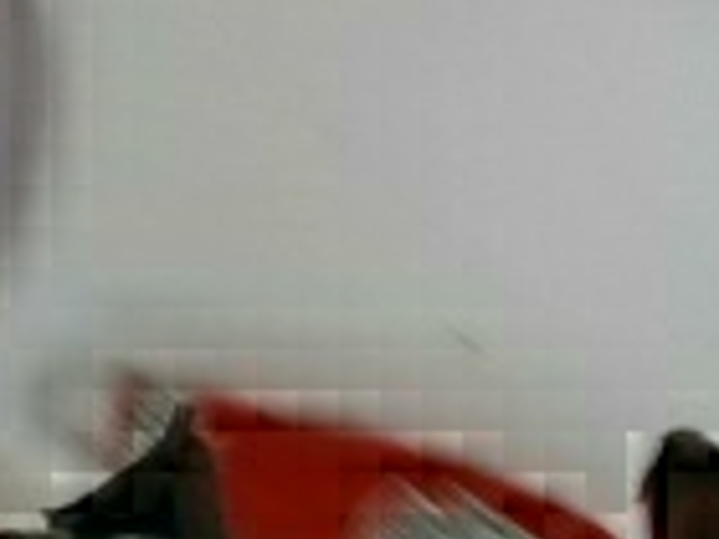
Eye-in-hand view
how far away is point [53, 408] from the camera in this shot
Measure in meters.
~0.416 meters.

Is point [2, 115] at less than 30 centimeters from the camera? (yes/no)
No.

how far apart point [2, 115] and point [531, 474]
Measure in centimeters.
~17.1 centimeters.

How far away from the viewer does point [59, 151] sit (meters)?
~0.407 meters.

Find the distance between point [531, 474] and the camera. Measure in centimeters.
~44.0 centimeters.

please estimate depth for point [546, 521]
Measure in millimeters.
~424 millimeters.

